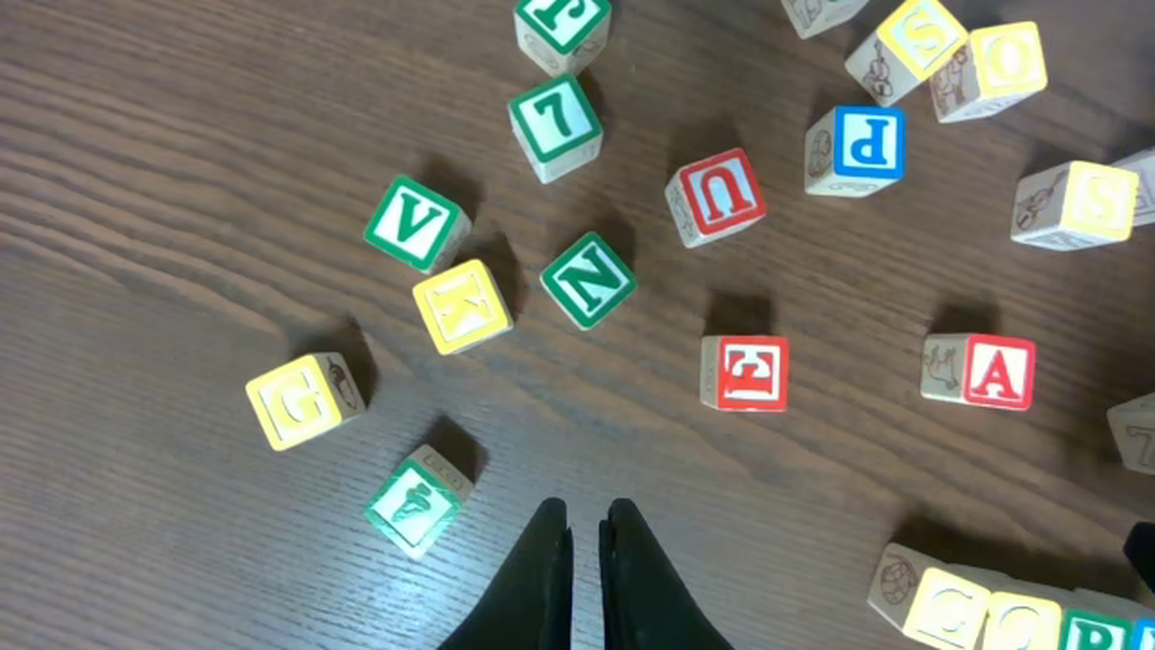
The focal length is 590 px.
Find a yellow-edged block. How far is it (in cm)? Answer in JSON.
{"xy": [459, 298], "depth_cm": 23.4}
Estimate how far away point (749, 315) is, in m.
0.269
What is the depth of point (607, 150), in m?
0.269
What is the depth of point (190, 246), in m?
0.261
